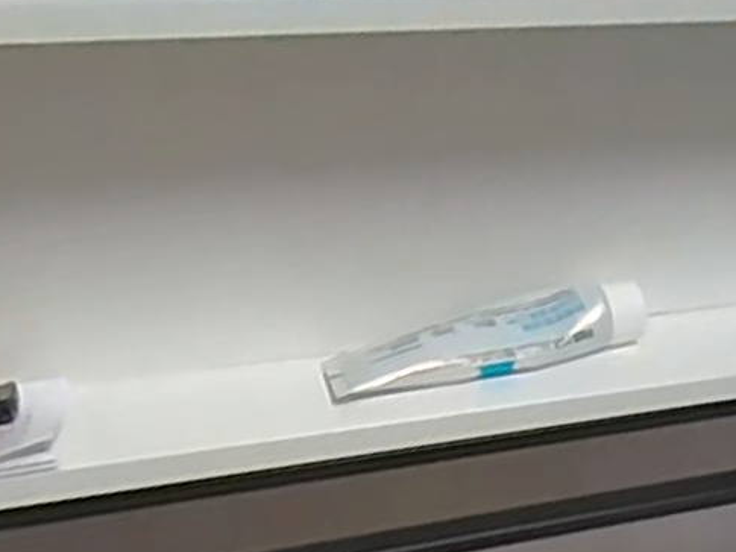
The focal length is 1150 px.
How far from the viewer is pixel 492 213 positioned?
0.874 meters

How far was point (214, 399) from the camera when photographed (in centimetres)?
58.5

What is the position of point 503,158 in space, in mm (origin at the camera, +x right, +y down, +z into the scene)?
(101, -86, 851)

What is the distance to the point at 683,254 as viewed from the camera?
82.0cm

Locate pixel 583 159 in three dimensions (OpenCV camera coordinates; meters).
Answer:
(0.157, -0.085, 0.832)

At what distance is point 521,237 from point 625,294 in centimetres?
27.2

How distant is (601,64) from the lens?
2.600 ft

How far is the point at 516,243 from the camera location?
87.6 centimetres

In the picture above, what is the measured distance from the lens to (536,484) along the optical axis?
814 millimetres

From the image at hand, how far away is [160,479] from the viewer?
1.774 feet

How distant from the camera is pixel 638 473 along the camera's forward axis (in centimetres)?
81.3

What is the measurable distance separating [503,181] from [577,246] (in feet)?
0.241

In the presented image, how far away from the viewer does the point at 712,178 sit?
0.784 meters

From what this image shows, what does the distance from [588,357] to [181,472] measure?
0.206 metres

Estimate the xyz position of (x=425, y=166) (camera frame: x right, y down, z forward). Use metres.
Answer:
(0.046, -0.081, 0.868)
